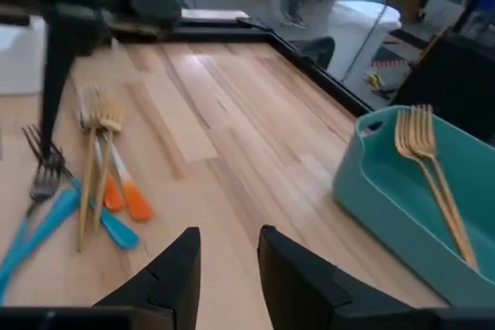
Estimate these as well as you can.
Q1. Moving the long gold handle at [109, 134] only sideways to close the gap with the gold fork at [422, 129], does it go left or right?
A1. Right.

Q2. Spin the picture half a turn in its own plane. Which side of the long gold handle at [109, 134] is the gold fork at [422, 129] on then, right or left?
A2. Left.

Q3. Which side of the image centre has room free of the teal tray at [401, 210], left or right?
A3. Left.

